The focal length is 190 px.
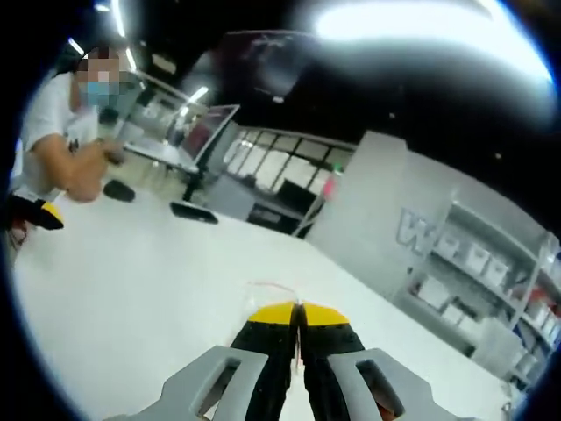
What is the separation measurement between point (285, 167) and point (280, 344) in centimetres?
476.5

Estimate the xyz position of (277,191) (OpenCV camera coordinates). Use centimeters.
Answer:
(-32.7, -57.8, 412.8)

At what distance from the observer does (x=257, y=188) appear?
2.906m

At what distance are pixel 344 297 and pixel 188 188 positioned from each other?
0.746 metres

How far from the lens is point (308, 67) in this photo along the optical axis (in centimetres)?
43.0

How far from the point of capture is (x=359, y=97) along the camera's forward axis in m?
2.290

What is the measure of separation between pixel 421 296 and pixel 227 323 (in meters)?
2.222

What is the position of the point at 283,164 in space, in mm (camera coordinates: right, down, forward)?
(-221, -1380, 4711)

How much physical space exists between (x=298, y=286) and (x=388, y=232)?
2266 millimetres

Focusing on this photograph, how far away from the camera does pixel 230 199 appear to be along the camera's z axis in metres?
2.411

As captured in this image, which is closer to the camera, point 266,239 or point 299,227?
point 266,239

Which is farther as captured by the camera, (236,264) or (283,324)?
(236,264)

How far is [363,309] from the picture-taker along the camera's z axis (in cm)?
56.8

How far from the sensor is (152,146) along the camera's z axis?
1.553ft

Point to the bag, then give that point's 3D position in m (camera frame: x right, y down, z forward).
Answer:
[266,287], at (-0.060, 0.160, 0.404)

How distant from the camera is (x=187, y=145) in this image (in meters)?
0.615

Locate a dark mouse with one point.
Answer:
(118, 190)

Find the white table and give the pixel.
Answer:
(131, 298)

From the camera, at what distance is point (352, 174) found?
2754mm

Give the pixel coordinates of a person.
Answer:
[61, 140]

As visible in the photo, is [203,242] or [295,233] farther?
[295,233]
